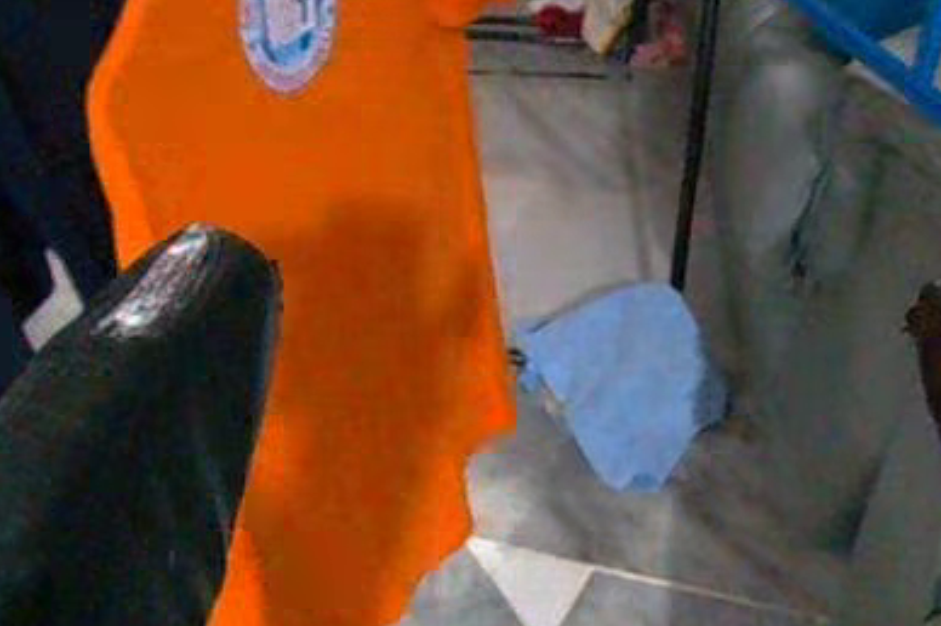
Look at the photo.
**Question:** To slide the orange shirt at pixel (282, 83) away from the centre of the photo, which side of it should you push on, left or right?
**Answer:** right

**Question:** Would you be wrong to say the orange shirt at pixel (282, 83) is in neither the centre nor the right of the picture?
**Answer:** no

